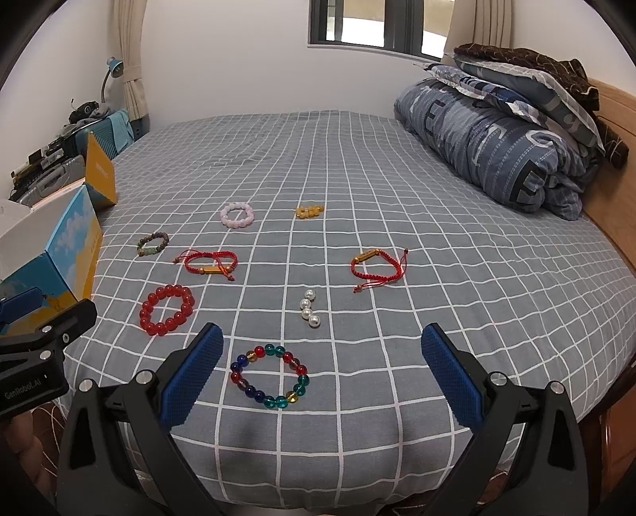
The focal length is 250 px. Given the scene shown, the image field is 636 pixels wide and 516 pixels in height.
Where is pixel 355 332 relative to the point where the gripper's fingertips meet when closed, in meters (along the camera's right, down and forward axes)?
(0.030, 0.037, 0.111)

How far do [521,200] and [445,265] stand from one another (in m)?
0.388

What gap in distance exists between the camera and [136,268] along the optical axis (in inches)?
11.33

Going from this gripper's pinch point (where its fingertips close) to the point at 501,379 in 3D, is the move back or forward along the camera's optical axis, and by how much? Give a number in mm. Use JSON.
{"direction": "back", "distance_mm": 69}

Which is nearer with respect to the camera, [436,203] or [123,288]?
[123,288]

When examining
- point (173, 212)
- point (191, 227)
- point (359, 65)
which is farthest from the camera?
point (359, 65)

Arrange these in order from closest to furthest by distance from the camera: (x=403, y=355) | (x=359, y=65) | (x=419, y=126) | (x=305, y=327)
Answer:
(x=403, y=355) < (x=305, y=327) < (x=419, y=126) < (x=359, y=65)

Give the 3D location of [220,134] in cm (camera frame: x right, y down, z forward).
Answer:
(-46.3, -55.4, 91.5)

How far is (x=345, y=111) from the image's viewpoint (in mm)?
1093

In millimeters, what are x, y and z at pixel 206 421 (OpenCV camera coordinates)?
(-97, 135, 153)

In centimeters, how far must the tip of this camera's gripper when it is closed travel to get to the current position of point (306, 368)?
9.6

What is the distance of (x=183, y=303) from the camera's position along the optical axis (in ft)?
0.831

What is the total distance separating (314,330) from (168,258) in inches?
9.46

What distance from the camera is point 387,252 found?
0.342 metres

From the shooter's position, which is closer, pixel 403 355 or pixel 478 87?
pixel 403 355

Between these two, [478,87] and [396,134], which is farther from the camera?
[396,134]

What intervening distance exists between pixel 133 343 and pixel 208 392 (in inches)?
4.51

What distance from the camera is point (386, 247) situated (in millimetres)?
350

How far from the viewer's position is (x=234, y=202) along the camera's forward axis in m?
0.424

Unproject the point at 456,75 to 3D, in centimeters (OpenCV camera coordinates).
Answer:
(47.5, -66.1, 59.6)

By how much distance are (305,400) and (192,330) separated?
13.8 cm

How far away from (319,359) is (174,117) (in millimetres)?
1500

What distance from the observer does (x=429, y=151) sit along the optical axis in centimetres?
85.9

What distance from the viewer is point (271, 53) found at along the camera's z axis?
2.879 ft

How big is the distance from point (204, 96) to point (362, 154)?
96.5 centimetres

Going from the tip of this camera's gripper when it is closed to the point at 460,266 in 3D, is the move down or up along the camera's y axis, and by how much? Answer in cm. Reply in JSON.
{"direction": "up", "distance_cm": 2.5}

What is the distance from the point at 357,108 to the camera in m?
1.091
